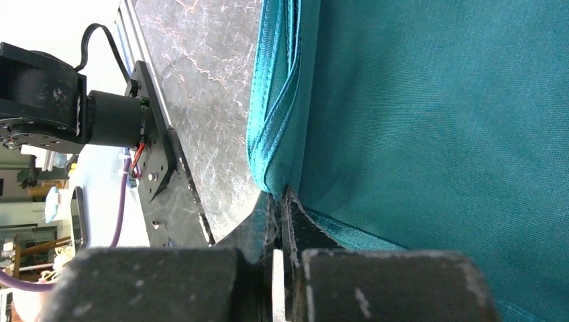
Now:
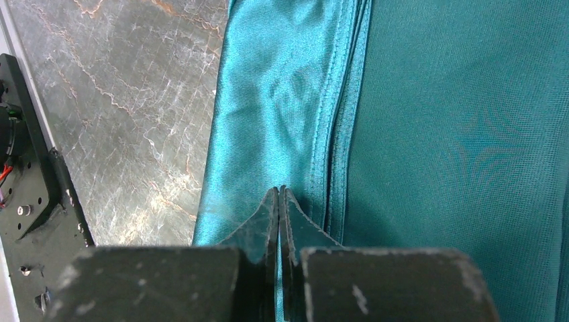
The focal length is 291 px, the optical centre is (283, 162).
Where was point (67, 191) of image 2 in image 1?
[180, 159]
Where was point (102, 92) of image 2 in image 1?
[202, 71]
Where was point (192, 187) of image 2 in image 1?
hidden
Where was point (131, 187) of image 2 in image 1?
[225, 146]
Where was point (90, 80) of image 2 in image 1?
[192, 64]
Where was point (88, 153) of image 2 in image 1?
[193, 125]
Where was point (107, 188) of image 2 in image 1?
[207, 151]
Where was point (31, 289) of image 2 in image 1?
[160, 239]
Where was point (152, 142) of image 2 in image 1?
[240, 103]
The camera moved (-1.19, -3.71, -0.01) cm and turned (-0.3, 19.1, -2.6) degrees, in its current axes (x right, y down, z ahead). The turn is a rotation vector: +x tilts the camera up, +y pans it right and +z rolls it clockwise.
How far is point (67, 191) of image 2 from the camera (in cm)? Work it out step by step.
In image 1: (180, 159)
Lens distortion: small
With the camera's turn undone = (180, 159) rotated by (0.3, -19.1, 2.6) degrees = (51, 149)
Shift in y = 149 - 191 = -42 px
Pixels from centre = 149 - 162 = -13 px
Depth = (focal length · move down - pixels from centre · move ahead) / shift = (291 · (-3.71) - (-13) · (-0.01)) / (-42) = (-1079.61 - 0.13) / (-42) = -1079.74 / (-42) = 25.7 cm
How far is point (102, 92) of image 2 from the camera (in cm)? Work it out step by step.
In image 1: (202, 71)
Lens distortion: small
With the camera's turn undone = (202, 71) rotated by (0.3, -19.1, 2.6) degrees = (87, 47)
Shift in y = 47 - 92 = -45 px
Pixels from centre = 47 - 162 = -115 px
Depth = (focal length · move down - pixels from centre · move ahead) / shift = (291 · (-3.71) - (-115) · (-0.01)) / (-45) = (-1079.61 - 1.15) / (-45) = -1080.76 / (-45) = 24.0 cm
